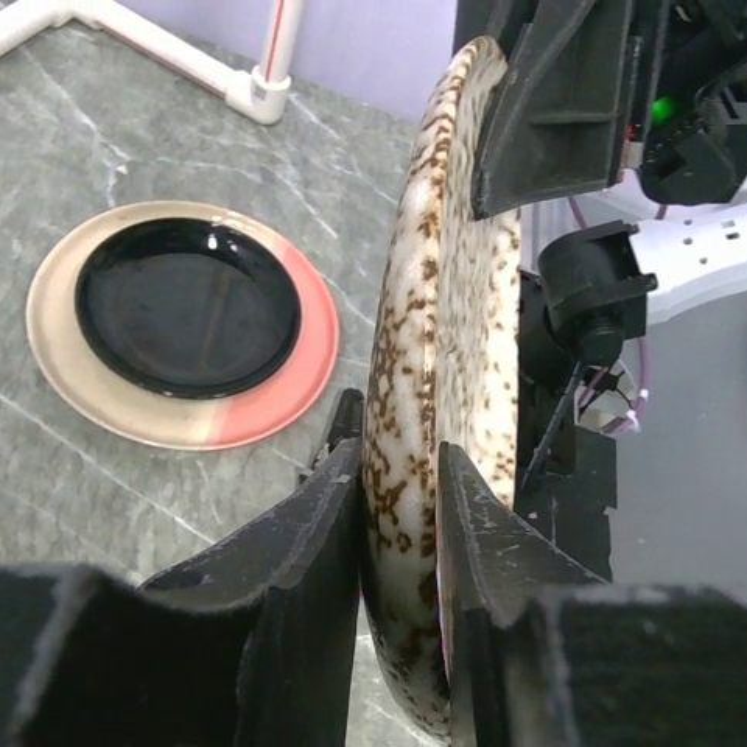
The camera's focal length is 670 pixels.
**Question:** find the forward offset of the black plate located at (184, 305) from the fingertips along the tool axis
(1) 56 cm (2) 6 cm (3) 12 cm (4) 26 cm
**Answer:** 4

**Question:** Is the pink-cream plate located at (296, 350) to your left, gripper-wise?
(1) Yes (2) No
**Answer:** 1

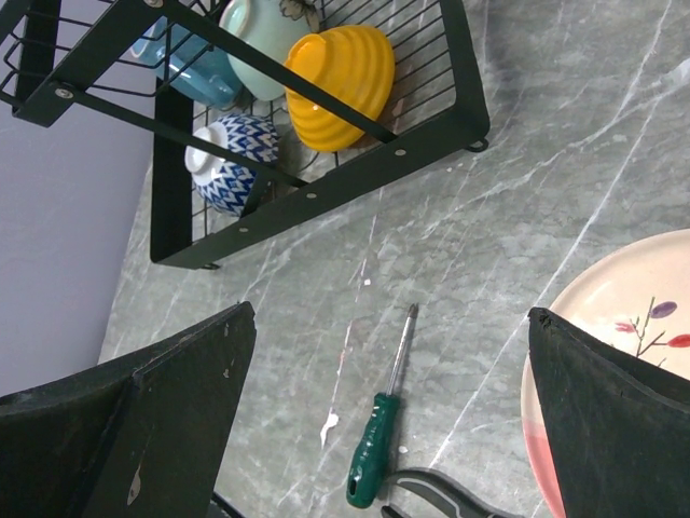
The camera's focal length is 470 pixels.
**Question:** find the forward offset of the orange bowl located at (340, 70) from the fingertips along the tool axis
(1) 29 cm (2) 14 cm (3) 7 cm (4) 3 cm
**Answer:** 1

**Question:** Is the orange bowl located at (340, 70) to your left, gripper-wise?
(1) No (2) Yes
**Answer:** 2

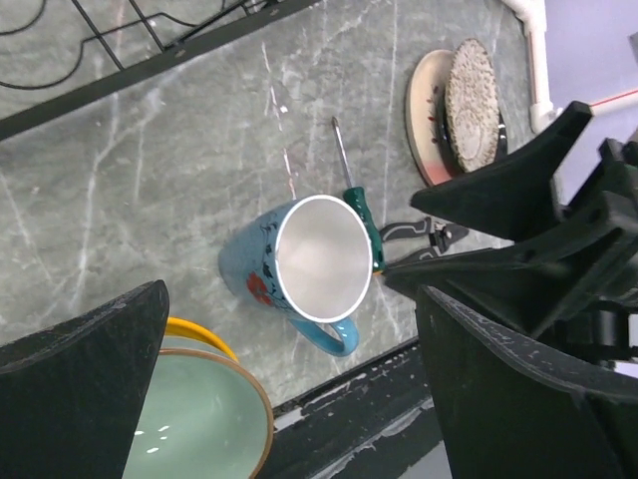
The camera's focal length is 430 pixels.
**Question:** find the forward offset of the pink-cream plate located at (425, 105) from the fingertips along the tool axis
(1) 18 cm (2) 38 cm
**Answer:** 2

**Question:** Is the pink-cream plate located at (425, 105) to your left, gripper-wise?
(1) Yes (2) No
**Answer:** 2

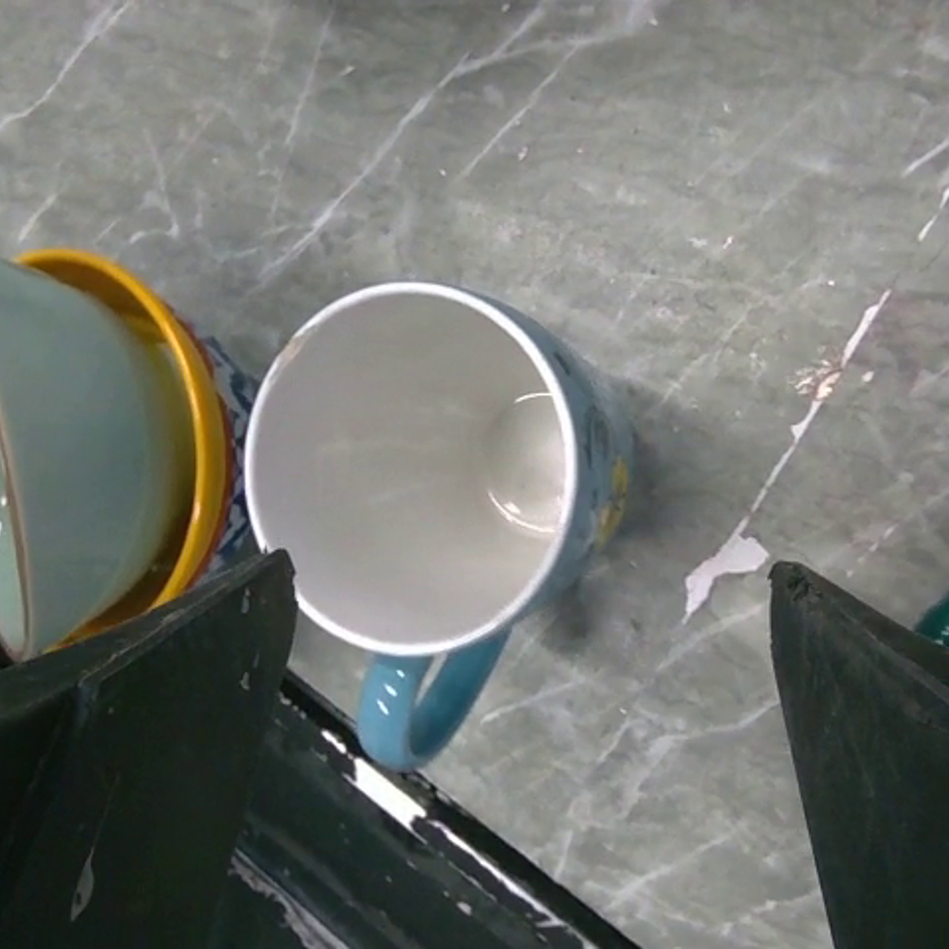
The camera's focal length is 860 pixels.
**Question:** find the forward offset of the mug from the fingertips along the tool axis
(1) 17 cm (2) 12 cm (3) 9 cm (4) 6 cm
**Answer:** 3

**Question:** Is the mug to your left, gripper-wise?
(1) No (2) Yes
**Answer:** 2

